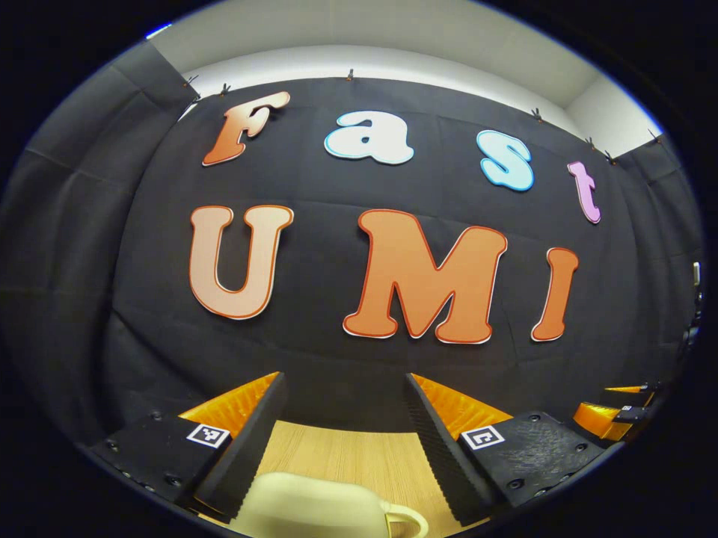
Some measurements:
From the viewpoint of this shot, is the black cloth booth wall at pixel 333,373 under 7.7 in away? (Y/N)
N
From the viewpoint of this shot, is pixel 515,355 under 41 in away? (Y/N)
Y
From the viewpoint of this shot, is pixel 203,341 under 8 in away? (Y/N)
N
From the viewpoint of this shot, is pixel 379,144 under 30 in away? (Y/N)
Y
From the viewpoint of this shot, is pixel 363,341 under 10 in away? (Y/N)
N
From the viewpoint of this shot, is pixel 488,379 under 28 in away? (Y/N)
Y
